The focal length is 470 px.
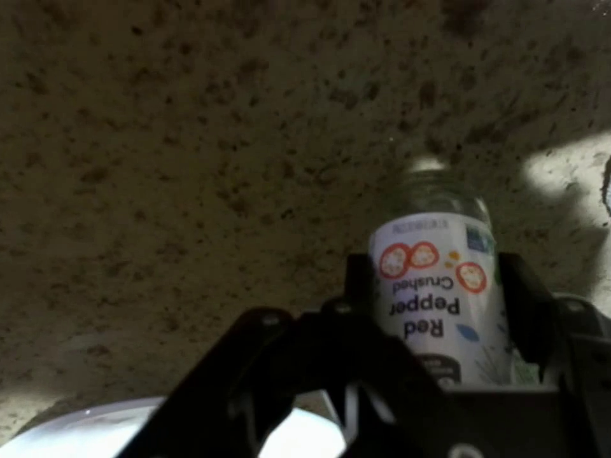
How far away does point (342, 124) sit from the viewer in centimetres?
16.5

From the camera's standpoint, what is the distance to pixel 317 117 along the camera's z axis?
0.535 ft

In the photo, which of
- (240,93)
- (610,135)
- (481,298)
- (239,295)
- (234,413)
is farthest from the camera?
(239,295)

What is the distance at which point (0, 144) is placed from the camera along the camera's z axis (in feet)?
0.530

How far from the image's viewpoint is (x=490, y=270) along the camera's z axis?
0.468ft

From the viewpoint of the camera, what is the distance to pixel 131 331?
0.743 feet

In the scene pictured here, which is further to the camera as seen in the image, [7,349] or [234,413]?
[7,349]

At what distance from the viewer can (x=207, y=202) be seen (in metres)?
0.183

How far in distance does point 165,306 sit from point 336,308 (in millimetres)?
119

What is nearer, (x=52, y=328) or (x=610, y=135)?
(x=610, y=135)

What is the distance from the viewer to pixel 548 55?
15.4cm

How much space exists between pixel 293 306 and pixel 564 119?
0.465ft

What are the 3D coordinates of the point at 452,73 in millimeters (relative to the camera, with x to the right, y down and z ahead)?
(50, -53, 156)

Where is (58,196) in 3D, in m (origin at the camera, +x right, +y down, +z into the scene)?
(-0.088, -0.012, 0.176)

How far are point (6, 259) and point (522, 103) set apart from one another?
8.10 inches

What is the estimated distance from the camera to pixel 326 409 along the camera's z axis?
270 millimetres

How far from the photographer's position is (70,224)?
18.4cm

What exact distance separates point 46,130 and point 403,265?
12.3cm

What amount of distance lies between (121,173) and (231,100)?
0.049 m

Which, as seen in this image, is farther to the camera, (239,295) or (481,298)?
(239,295)

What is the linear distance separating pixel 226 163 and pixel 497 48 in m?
0.102

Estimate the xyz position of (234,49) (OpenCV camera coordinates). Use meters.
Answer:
(-0.022, -0.055, 0.146)

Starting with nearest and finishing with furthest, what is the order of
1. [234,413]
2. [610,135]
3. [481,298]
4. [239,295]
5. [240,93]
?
[234,413], [481,298], [240,93], [610,135], [239,295]
